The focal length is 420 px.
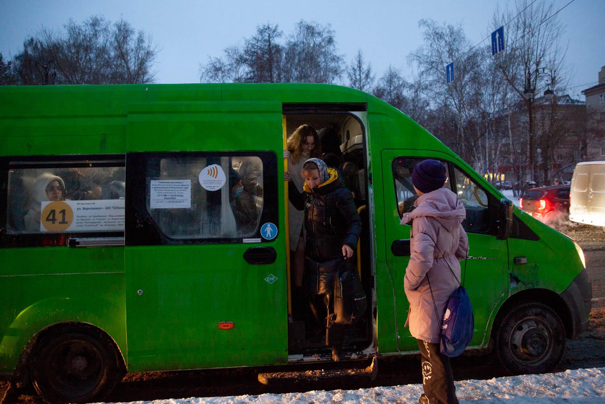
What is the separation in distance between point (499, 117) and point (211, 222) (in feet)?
101

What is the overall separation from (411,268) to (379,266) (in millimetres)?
1105

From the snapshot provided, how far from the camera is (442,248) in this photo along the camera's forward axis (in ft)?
9.09

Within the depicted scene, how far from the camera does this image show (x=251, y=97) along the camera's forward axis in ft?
12.6

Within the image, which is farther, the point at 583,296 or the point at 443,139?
the point at 443,139

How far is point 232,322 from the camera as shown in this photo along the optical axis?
3.67m

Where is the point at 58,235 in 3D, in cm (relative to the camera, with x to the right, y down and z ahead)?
(-211, 29, 361)

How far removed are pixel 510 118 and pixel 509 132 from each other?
0.98 meters

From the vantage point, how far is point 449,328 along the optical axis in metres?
2.71

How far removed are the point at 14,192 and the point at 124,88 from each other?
1.31 m

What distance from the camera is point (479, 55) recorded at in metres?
28.9

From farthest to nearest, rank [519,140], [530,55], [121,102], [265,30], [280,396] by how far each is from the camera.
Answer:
1. [519,140]
2. [265,30]
3. [530,55]
4. [121,102]
5. [280,396]

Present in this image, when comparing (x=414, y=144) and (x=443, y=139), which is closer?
(x=414, y=144)

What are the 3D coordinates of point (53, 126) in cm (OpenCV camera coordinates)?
(-218, -66, 365)

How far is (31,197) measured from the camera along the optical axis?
366cm

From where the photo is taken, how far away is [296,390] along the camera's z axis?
4059 millimetres

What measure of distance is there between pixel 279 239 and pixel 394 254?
107cm

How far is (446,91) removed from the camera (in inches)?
1163

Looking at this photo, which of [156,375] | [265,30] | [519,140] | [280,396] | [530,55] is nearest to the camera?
[280,396]

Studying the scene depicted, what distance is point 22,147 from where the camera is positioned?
11.9 feet

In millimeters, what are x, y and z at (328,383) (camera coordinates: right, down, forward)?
(263, 1806, 4164)

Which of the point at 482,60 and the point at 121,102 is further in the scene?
the point at 482,60

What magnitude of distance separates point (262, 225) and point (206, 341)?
1.11 m
